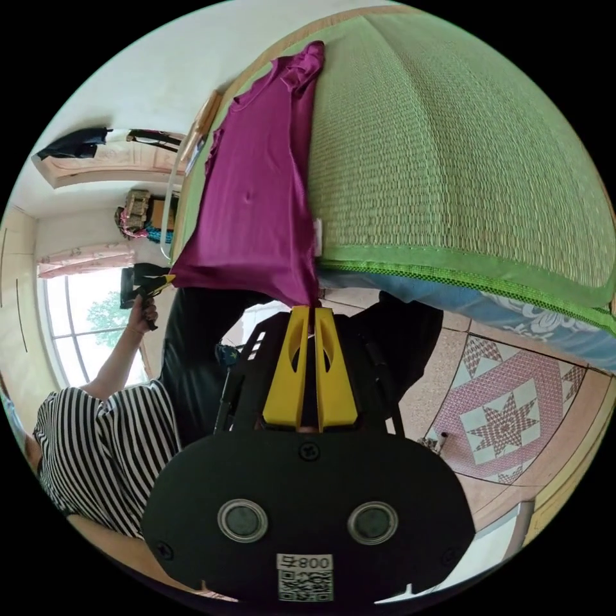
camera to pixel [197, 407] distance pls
That's 28.4 centimetres.

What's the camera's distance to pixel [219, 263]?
About 32.3 centimetres from the camera.

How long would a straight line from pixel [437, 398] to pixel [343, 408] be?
About 74.1 centimetres.

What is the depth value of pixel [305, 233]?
Somewhere near 15.7 centimetres.

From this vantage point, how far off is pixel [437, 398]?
That's 54.1 centimetres.

